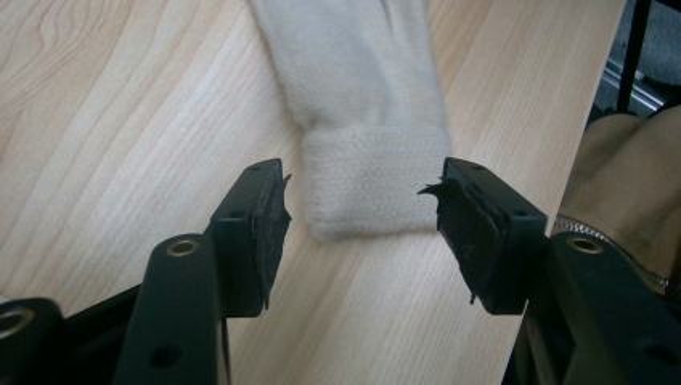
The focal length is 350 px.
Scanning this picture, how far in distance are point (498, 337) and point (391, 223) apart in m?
0.077

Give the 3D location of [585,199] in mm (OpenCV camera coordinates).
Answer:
(156, 4, 221)

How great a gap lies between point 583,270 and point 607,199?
19.7cm

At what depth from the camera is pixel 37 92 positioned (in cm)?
16.8

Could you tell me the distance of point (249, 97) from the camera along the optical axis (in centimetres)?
18.3

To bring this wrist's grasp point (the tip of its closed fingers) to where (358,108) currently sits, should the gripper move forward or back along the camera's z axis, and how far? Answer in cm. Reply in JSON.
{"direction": "forward", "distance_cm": 5.9}

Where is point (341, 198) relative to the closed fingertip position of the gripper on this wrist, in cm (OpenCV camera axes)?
(-0.4, 0.7, 5.5)

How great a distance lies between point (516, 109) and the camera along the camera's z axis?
8.18 inches

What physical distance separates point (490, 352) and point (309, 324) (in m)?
0.089

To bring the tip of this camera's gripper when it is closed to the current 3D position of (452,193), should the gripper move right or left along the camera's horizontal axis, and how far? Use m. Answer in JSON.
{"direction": "right", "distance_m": 0.028}

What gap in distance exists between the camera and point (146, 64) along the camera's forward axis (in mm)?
180

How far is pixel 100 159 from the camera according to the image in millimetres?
163

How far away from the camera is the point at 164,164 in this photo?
6.57 inches

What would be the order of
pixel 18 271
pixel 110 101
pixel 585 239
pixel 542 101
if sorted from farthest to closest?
1. pixel 542 101
2. pixel 110 101
3. pixel 18 271
4. pixel 585 239

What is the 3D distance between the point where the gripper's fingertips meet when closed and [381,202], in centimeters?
5.8

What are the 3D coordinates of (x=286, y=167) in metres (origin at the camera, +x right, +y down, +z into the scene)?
(-0.027, -0.013, 0.176)

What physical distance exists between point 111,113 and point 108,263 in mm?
74

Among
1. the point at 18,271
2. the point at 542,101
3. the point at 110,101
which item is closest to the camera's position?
the point at 18,271

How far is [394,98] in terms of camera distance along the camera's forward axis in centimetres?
17.6

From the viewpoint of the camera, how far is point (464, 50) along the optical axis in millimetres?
213

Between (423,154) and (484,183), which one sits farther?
(423,154)

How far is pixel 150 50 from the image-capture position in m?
0.182

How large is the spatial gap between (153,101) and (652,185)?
0.295 metres

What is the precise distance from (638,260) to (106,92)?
311 mm

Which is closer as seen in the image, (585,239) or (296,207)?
(585,239)

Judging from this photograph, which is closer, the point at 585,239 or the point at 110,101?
the point at 585,239

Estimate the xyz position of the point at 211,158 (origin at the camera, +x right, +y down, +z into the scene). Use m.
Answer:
(-0.064, -0.017, 0.171)
